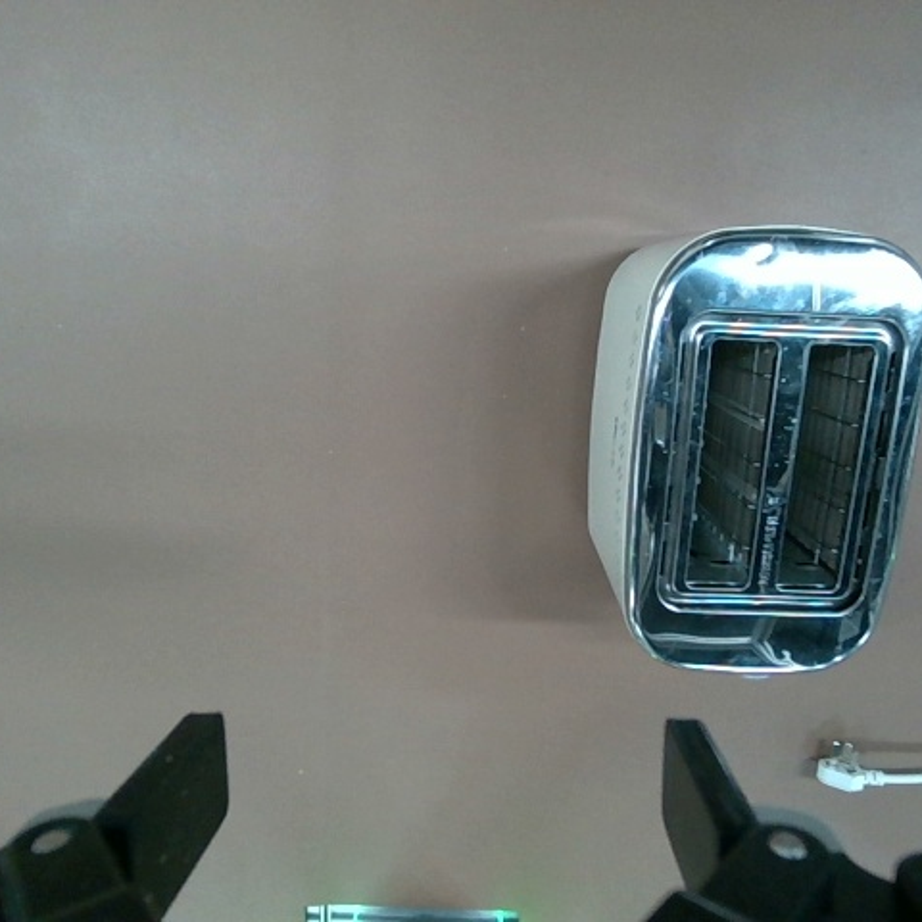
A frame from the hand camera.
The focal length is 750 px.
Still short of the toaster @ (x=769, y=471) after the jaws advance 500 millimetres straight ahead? no
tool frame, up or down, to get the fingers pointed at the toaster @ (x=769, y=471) up
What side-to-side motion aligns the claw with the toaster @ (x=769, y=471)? 158 millimetres right
